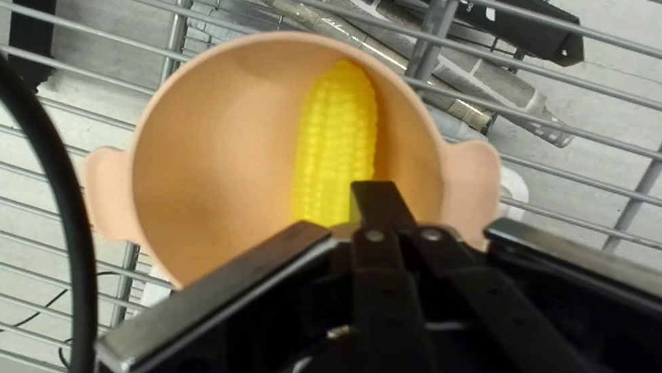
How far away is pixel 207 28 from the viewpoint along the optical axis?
28.71 inches

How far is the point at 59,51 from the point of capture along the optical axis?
87.5 cm

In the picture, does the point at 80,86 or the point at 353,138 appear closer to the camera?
the point at 353,138

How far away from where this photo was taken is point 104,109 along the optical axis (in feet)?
3.02

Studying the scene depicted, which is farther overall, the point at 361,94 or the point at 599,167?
the point at 599,167

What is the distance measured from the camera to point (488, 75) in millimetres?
724

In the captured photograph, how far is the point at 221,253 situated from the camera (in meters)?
0.23

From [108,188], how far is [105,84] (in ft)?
2.65

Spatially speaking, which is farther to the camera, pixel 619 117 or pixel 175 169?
pixel 619 117

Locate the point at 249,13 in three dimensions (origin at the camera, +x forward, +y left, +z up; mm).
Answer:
(750, 127, 268)

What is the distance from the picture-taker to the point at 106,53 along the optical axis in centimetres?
87.6

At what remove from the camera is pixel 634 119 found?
0.87 m

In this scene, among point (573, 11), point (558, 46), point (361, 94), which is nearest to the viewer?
point (361, 94)

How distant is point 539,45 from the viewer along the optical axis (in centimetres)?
65.6

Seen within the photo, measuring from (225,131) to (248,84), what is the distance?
26mm

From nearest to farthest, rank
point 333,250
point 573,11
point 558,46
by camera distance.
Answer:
point 333,250
point 558,46
point 573,11

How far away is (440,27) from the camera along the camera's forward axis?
217 mm

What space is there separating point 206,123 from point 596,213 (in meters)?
0.89

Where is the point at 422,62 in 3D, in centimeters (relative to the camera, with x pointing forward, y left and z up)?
(22.7, -4.1, 5.7)

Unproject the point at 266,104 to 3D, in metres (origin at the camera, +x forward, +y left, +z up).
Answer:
(0.216, 0.029, 0.036)

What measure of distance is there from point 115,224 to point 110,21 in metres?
0.80

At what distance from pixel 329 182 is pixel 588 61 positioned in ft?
2.61

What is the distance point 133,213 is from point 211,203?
4.0 centimetres
